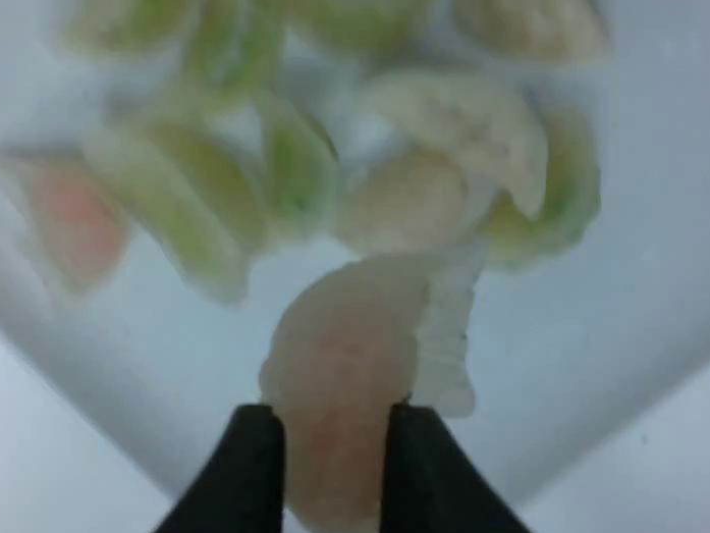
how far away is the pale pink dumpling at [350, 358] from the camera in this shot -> The depth is 12.6 centimetres.
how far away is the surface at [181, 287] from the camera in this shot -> The depth is 26.0 centimetres.
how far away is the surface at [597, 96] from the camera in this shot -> The depth is 27.8 centimetres.
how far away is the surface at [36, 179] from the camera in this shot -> The depth is 24.0 centimetres.
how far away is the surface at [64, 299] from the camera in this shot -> The depth is 25.1 centimetres.
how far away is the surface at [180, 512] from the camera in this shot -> The depth is 8.8 centimetres.
